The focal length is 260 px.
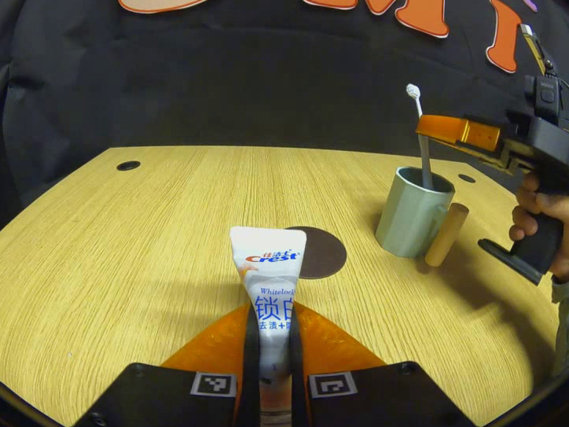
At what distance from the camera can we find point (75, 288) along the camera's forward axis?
0.717 ft

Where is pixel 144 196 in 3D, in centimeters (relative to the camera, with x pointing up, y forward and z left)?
(3.4, 41.7, 26.2)

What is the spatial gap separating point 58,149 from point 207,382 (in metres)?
0.960

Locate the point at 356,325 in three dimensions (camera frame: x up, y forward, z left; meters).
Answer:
(-0.136, 0.236, -0.077)

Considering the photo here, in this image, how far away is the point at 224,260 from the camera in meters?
0.307

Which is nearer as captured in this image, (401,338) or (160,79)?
(401,338)

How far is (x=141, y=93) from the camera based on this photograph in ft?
1.843

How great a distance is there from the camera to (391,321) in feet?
0.787

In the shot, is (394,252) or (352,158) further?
(352,158)

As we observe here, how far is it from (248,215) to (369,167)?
1.261ft

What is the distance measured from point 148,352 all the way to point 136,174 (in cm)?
45.3

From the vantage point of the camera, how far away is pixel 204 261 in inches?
11.89

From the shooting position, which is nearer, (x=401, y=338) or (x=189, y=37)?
(x=401, y=338)

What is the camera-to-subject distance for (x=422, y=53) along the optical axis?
1.701 ft

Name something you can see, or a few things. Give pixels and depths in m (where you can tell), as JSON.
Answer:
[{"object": "white toothpaste tube", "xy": [269, 279]}, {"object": "pale green cup", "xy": [412, 212], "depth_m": 0.298}, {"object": "wooden desktop", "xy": [106, 263], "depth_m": 0.268}, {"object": "dark round coaster", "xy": [321, 253], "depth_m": 0.331}, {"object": "white toothbrush", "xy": [423, 139]}, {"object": "wooden handle", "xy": [446, 235], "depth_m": 0.258}]

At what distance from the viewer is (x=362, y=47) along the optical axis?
52.5 cm

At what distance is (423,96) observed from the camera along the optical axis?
2.036 feet

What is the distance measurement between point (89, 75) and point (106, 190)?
0.463 meters
